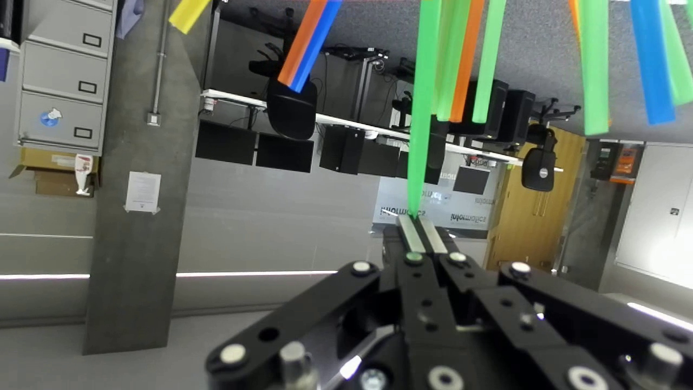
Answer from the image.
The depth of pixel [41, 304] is 317.5 centimeters.
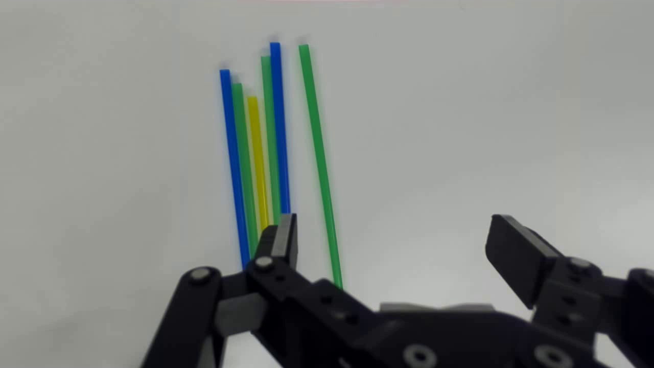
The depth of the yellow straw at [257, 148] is 29.9 centimeters.
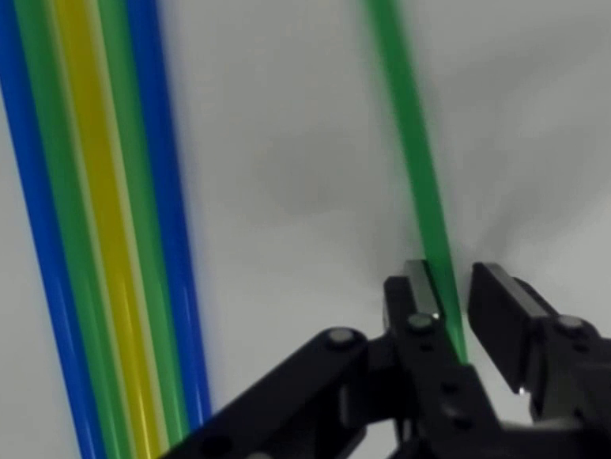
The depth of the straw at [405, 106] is 15.6 centimeters.
